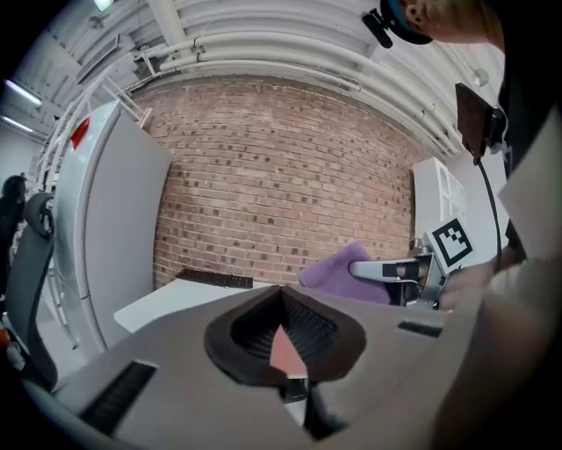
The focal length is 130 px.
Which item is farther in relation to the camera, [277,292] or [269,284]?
[269,284]

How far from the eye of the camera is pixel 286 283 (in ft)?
2.78

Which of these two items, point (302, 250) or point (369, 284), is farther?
point (302, 250)

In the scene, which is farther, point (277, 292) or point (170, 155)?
point (170, 155)

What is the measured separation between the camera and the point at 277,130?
0.88 metres

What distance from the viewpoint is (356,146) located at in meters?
0.95

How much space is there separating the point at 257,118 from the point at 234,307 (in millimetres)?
1184

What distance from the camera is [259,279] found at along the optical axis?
834mm

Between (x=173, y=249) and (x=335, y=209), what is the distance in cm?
118.0

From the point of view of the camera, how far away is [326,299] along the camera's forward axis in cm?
8.2

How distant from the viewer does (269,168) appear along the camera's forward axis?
2.831ft

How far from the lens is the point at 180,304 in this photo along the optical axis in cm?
41.0

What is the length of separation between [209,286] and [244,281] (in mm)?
200

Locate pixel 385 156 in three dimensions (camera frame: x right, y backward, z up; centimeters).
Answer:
(100.5, -98.1, 62.7)

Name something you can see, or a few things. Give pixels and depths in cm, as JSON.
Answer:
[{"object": "cloth", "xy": [338, 272], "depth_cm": 20.8}]

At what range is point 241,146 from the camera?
847mm

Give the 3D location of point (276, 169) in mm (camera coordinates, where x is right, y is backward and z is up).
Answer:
(-25, -868, 368)

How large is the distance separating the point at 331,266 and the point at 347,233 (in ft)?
2.63
